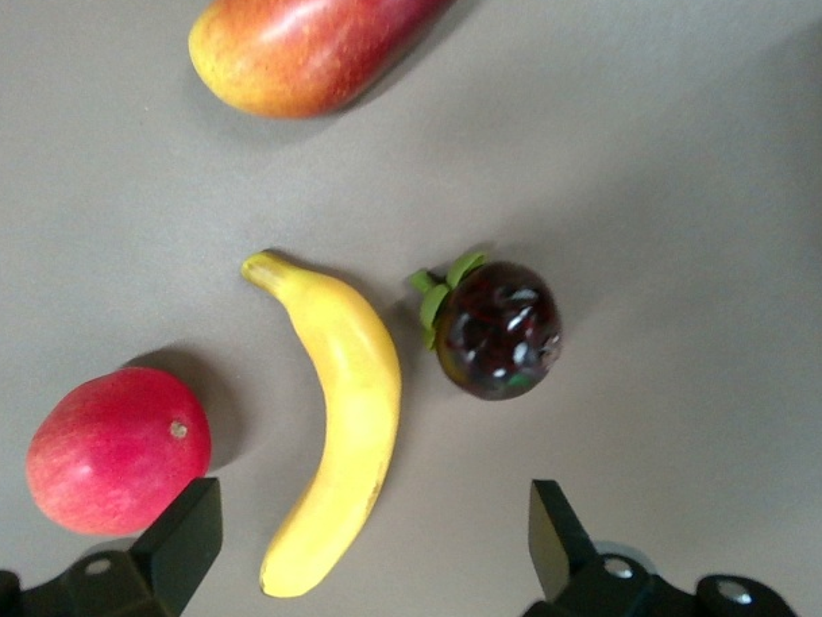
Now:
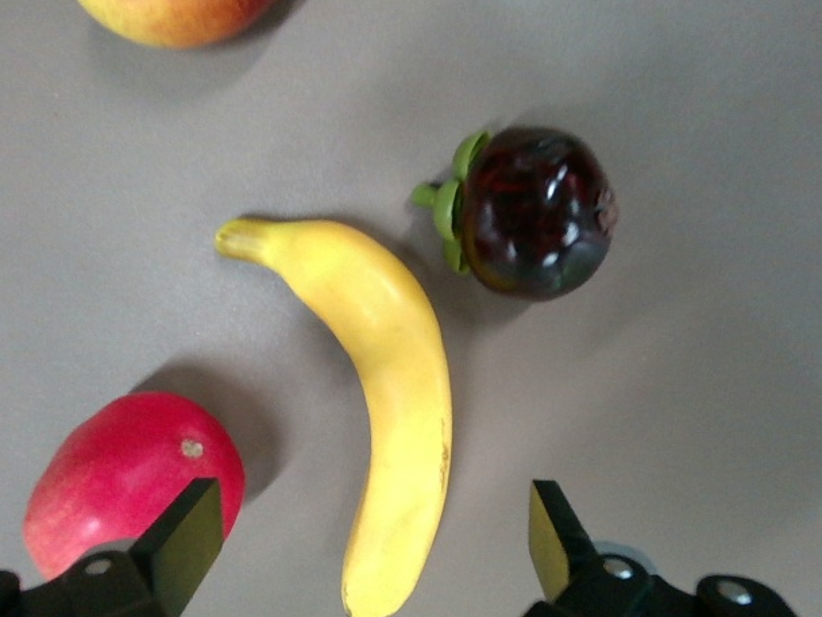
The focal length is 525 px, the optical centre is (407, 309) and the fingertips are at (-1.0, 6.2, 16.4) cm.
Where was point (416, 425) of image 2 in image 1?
[360, 460]
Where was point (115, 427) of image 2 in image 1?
[120, 397]
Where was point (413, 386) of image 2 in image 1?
[366, 431]
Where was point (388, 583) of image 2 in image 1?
[301, 572]
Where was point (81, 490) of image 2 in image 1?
[85, 444]
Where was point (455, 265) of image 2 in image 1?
[427, 345]
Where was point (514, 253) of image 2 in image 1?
[472, 358]
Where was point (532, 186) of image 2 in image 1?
[500, 318]
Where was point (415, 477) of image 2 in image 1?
[347, 499]
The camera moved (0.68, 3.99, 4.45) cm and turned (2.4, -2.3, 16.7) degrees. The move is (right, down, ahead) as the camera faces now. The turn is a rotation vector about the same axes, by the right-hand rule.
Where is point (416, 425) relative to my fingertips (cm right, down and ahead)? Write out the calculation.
Same point in image 1: (360, 460)
Lens distortion: small
Corrected for the turn = (360, 460) rotated by (-2.4, 2.3, -16.7) degrees = (429, 488)
Disparity in y = 488 − 425 = 63 px
Pixels from centre = 488 − 309 = 179 px
Depth = (focal length × move down − pixels from centre × move ahead) / disparity = (525 × 3.99 − 179 × 4.45) / 63 = (2094.75 − 796.55) / 63 = 1298.2 / 63 = 20.6 cm
Right of the camera = (x − centre x) × depth / focal length = (416 − 407) × 20.6 / 525 = 0.4 cm
Down from the camera = (y − centre y) × depth / focal length = (425 − 309) × 20.6 / 525 = 4.6 cm
From the fingertips = (right, down, depth) − fingertips = (0.4, 4.6, 20.6) − (-1.0, 6.2, 16.4) = (1.4, -1.6, 4.2) cm
Between the fingers? no
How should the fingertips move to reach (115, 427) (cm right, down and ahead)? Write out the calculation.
Same point in image 1: (120, 397)
Lens distortion: small
Corrected for the turn = (120, 397) rotated by (-2.4, 2.3, -16.7) degrees = (183, 493)
Disparity in x = 183 − 115 = 68 px
Pixels from centre = 183 − 407 = -224 px
Depth = (focal length × move right − pixels from centre × move ahead) / disparity = (525 × 0.68 − (-224) × 4.45) / 68 = (357 − (-996.8)) / 68 = 1353.8 / 68 = 19.9 cm
Right of the camera = (x − centre x) × depth / focal length = (115 − 407) × 19.9 / 525 = -11.1 cm
Down from the camera = (y − centre y) × depth / focal length = (427 − 309) × 19.9 / 525 = 4.5 cm
From the fingertips = (right, down, depth) − fingertips = (-11.1, 4.5, 19.9) − (-1.0, 6.2, 16.4) = (-10.1, -1.7, 3.5) cm
Between the fingers? no
